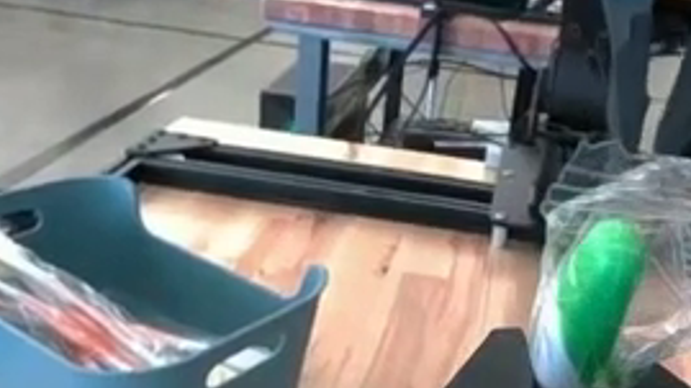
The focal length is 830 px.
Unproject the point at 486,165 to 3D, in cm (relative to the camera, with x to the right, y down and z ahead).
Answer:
(14.0, -2.8, 80.7)

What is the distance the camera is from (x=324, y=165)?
77.2 cm

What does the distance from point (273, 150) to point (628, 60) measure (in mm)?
589

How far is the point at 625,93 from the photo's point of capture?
0.807 ft

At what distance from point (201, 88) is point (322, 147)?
128.10 inches

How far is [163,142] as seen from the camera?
79.8 centimetres

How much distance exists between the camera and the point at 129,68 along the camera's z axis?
4340mm

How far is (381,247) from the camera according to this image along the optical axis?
2.160ft

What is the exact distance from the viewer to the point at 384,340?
531 mm

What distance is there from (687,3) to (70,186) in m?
0.385

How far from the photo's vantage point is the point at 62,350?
41.1cm

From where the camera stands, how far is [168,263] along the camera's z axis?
52.5 cm

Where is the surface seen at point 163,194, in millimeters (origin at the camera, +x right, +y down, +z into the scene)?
(-148, 1, 731)

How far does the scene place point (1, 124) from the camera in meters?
3.522

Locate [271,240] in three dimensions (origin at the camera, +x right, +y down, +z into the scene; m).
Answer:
(-0.055, 0.036, 0.662)
